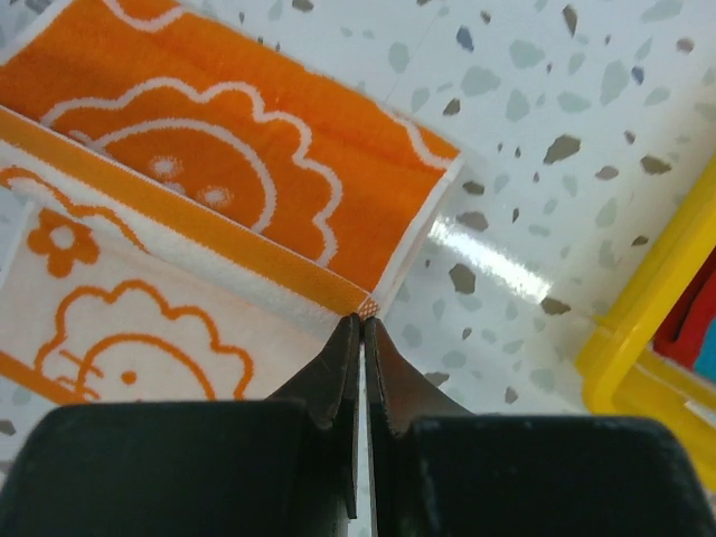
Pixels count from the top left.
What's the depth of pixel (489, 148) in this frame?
I'd estimate 10.9 inches.

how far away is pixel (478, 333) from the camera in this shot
11.4 inches from the camera.

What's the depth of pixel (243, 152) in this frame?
Looks like 9.9 inches.

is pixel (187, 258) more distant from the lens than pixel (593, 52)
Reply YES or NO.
NO

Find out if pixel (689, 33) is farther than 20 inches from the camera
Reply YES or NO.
NO

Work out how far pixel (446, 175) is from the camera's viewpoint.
10.0 inches from the camera.

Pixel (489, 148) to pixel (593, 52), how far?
Around 3.4 inches.

